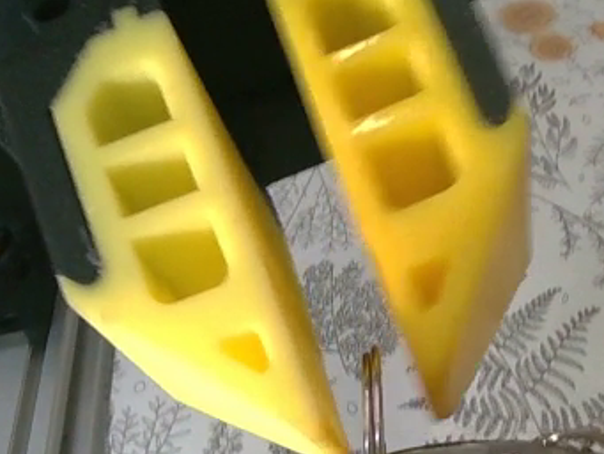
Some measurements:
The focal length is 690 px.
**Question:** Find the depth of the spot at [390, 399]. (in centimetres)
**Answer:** 30.1 centimeters, roughly.

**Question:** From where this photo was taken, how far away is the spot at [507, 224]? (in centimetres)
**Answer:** The camera is 8.7 centimeters from the spot at [507, 224].

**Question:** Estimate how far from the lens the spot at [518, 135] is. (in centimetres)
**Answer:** 8.8 centimeters from the camera.

